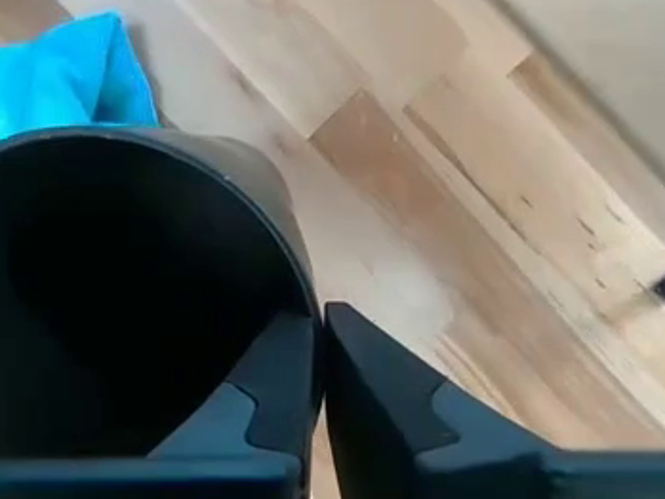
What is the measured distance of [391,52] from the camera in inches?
11.88

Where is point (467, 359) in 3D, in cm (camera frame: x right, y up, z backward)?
(6.8, -5.6, -32.8)

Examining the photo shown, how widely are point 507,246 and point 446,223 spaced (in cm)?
3.2

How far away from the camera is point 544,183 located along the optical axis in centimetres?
31.0

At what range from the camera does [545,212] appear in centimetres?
31.3

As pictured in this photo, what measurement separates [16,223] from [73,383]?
0.126 feet

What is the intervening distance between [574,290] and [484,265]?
0.044 metres

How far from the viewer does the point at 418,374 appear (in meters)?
0.079

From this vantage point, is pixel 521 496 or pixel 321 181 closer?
pixel 521 496

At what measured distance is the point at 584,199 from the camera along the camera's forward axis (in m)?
0.311

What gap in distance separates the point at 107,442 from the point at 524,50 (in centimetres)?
25.9

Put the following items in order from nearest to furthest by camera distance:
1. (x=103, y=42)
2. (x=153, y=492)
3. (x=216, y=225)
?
(x=153, y=492) → (x=216, y=225) → (x=103, y=42)

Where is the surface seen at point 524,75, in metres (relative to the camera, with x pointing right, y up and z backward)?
(0.090, 0.083, -0.301)

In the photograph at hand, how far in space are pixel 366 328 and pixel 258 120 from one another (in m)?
0.234

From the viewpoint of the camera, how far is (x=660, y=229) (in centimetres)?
31.2

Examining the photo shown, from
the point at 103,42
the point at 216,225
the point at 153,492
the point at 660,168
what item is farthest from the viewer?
the point at 103,42

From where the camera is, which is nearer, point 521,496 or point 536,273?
point 521,496

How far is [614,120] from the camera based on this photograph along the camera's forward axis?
16.6 centimetres

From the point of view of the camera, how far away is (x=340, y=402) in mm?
89

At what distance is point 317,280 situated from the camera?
0.325 m

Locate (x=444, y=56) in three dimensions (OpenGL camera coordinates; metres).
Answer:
(0.053, 0.093, -0.301)

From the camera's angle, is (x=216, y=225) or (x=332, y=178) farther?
(x=332, y=178)

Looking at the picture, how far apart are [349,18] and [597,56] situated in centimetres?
16.4
